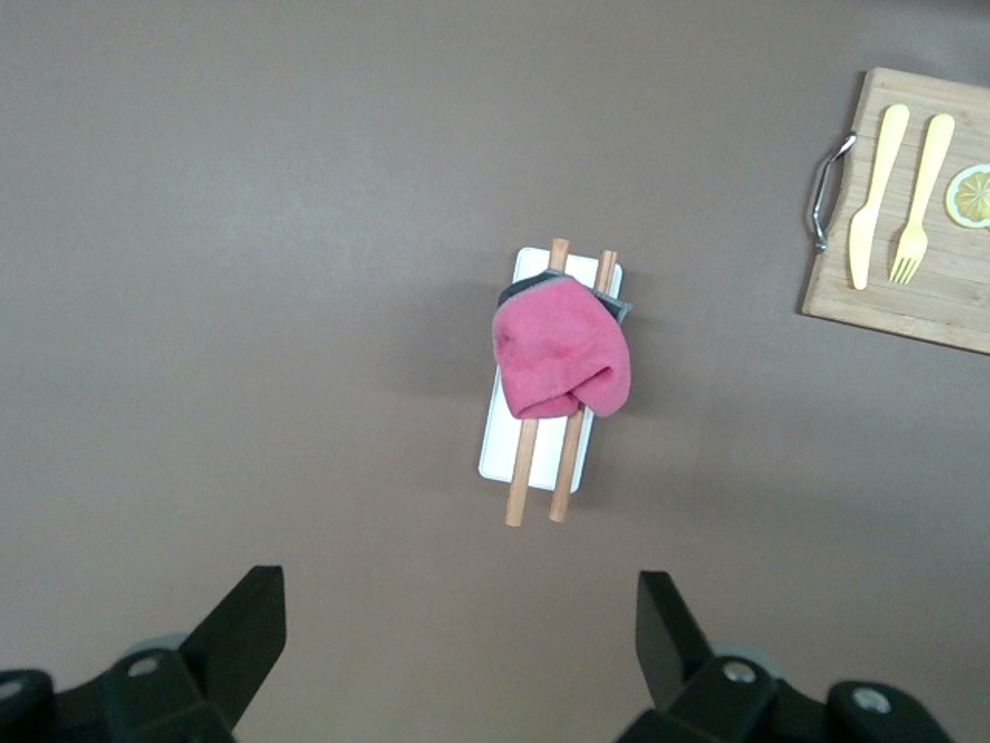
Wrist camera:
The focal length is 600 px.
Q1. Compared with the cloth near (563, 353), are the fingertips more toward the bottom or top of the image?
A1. Bottom.

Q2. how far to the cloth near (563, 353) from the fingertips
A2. 12.0 inches.

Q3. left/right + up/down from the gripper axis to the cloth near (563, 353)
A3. Right by 2.3 inches and up by 2.2 inches.

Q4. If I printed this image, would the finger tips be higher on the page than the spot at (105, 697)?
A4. Yes.

